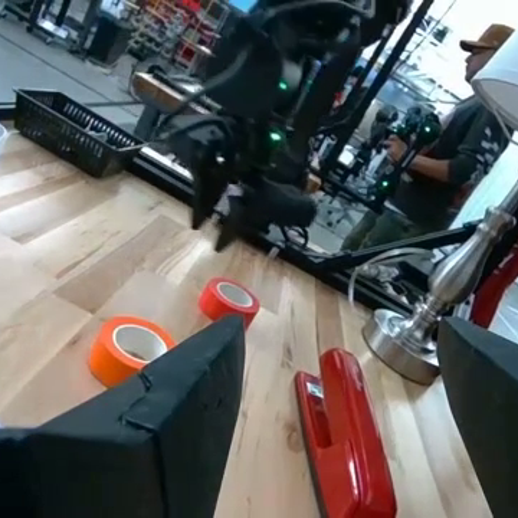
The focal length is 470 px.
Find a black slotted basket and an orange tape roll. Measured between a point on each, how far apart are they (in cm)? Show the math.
Black slotted basket: pixel (53, 120), depth ≈ 60.6 cm
Orange tape roll: pixel (133, 340), depth ≈ 36.5 cm
Gap in the image plane ≈ 31.4 cm
Depth gap = 60.6 − 36.5 = 24.1 cm
Straight-line distance = √(gap in the image plane² + depth gap²) = √(31.4² + 24.1²) = 39.6 cm
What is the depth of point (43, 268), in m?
0.41
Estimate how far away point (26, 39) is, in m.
4.11
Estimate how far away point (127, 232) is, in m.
0.56
